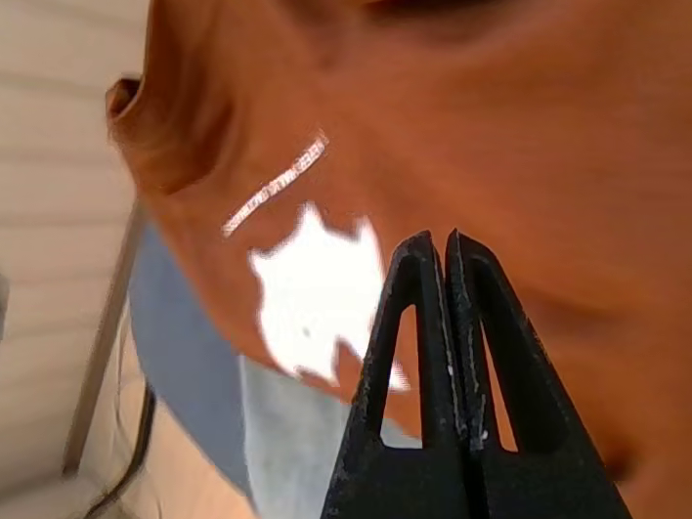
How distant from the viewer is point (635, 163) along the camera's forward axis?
0.535 ft

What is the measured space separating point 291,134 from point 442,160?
0.268 feet

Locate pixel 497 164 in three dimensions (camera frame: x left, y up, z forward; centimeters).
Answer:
(-4.5, 2.8, 18.4)

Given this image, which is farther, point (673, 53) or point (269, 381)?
point (269, 381)

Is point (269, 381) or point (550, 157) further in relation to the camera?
point (269, 381)

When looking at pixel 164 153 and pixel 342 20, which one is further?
pixel 164 153

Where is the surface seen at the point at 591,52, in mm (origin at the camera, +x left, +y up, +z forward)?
(-65, 55, 162)

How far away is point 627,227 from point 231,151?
0.600 ft

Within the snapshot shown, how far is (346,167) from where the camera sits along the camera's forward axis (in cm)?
23.6

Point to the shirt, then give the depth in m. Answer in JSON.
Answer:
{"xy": [640, 245], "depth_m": 0.165}

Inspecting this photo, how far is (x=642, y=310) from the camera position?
0.17 meters

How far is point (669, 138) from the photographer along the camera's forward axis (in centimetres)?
15.8

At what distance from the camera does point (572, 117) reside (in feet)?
0.56

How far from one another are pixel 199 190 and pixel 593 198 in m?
0.20

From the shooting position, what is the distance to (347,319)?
249mm

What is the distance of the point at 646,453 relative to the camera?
178 millimetres

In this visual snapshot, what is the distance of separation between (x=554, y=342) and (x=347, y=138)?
10.3cm

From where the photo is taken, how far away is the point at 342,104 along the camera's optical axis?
0.720 feet
